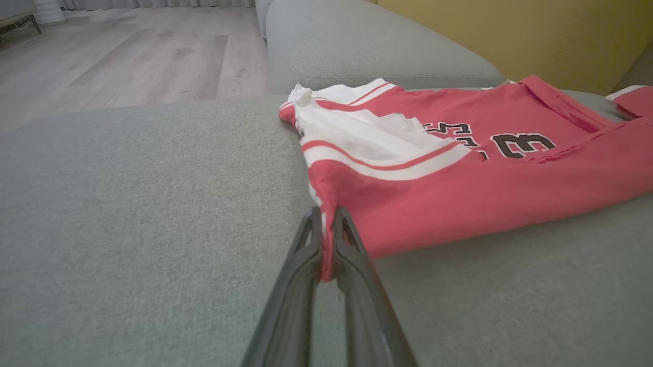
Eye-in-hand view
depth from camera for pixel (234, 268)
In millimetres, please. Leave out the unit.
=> 144
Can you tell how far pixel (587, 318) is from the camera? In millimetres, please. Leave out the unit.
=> 137
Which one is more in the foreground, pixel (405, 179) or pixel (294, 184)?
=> pixel (405, 179)
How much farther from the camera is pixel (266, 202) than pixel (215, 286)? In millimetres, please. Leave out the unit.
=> 43
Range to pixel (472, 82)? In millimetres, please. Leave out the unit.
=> 557
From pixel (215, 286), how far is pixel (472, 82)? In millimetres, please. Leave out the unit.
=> 652
